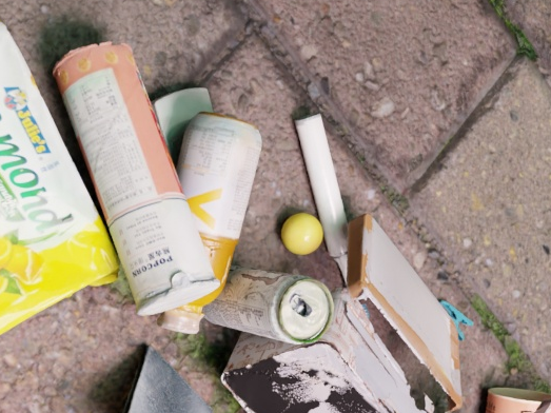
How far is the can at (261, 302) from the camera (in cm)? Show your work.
Edges: (222, 290), (332, 318)
Actual span across the line of sight ≈ 10.1 cm
Apparent span = √((332 − 222)² + (318 − 290)²) = 114 px
Focal length ≈ 970 px
Distance = focal length × actual span / apparent span = 970 × 10.1 / 114 = 85.9 cm
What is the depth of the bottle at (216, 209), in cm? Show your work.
Edges: (227, 115), (174, 331)
Actual span across the line of sight ≈ 19.3 cm
Apparent span = √((227 − 174)² + (331 − 115)²) = 222 px
Distance = focal length × actual span / apparent span = 970 × 19.3 / 222 = 84.3 cm
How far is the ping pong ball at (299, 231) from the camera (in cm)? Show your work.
Edges: (279, 233), (323, 233)
Actual span across the line of sight ≈ 4.2 cm
Apparent span = 323 − 279 = 44 px
Distance = focal length × actual span / apparent span = 970 × 4.2 / 44 = 92.6 cm
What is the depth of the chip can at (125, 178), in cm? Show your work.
Edges: (86, 45), (180, 306)
Actual span across the line of sight ≈ 22.5 cm
Apparent span = √((180 − 86)² + (306 − 45)²) = 277 px
Distance = focal length × actual span / apparent span = 970 × 22.5 / 277 = 78.8 cm
